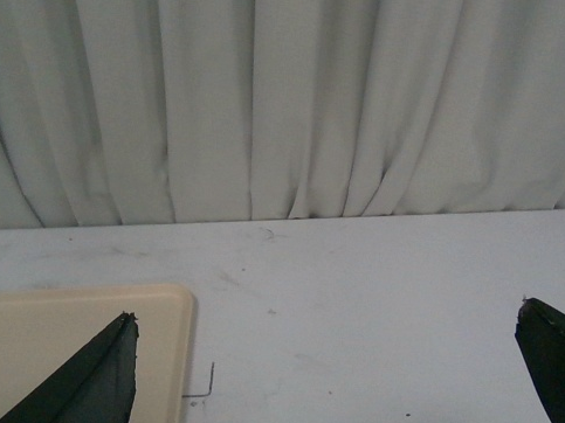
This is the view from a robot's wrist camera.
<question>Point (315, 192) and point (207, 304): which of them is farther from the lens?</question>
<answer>Point (315, 192).</answer>
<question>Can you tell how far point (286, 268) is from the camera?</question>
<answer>About 53.5 cm.</answer>
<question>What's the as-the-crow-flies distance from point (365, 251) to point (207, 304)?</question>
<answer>About 20.0 cm.</answer>
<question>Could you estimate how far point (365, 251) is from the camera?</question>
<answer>About 56.2 cm.</answer>
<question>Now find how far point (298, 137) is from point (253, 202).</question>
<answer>About 11.2 cm.</answer>
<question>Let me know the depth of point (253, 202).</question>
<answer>About 60.0 cm.</answer>
